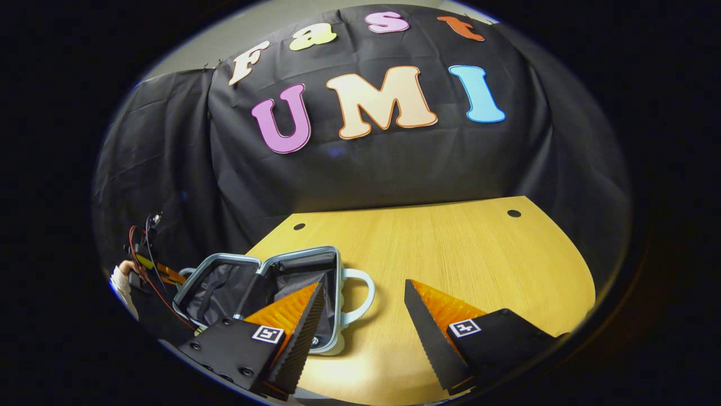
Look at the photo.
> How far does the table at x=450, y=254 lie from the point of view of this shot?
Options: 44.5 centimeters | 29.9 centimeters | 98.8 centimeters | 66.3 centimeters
44.5 centimeters
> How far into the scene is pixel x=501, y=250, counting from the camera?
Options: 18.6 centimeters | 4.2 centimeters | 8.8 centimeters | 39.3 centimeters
39.3 centimeters
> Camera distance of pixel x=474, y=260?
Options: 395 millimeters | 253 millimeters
395 millimeters
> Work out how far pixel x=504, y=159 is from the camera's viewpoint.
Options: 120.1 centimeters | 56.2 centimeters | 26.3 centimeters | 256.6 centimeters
56.2 centimeters
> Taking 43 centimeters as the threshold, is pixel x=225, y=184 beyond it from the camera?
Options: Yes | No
Yes
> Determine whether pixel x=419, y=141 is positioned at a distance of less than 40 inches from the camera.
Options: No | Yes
Yes
